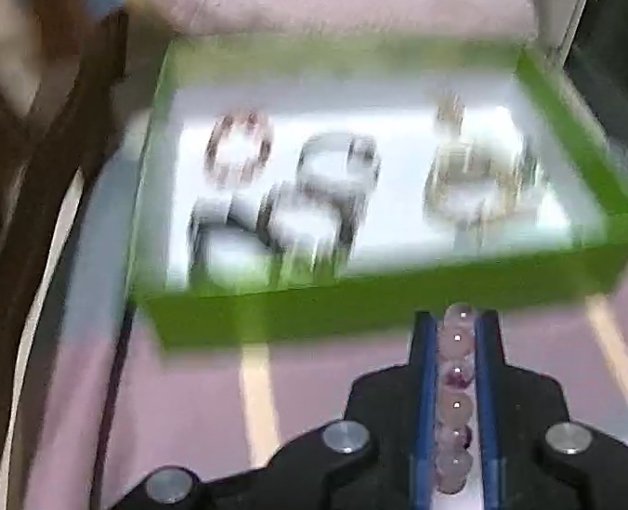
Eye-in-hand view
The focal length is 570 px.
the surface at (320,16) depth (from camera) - 41.4 cm
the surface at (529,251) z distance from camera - 26.7 cm
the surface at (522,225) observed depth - 36.2 cm
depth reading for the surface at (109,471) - 26.2 cm
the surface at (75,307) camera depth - 30.0 cm
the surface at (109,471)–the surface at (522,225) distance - 29.5 cm
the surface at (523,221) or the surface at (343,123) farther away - the surface at (343,123)
